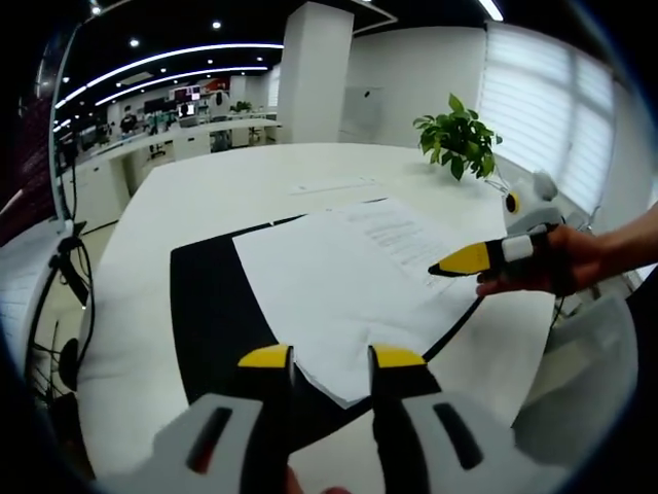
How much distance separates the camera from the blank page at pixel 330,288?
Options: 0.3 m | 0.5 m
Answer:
0.3 m
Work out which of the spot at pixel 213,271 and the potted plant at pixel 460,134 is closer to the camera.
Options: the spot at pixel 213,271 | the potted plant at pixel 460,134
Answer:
the spot at pixel 213,271
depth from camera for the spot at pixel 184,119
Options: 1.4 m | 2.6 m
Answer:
2.6 m
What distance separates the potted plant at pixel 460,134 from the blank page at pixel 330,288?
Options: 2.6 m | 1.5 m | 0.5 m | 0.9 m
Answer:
0.9 m
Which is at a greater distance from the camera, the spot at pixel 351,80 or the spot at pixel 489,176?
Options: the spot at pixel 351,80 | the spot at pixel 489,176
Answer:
the spot at pixel 351,80
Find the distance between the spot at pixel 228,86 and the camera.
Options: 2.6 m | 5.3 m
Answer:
5.3 m
